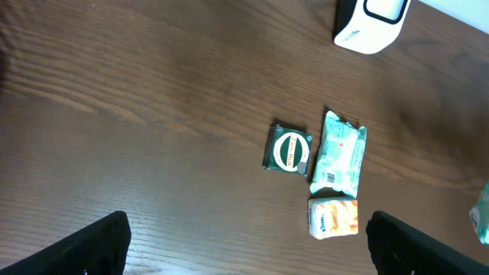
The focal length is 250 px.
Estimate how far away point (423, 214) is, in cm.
45.5
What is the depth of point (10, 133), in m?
0.288
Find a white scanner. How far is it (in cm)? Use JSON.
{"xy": [369, 18], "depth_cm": 36.2}
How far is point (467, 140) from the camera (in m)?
0.497
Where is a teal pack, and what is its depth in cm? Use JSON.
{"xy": [341, 149], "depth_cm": 37.6}
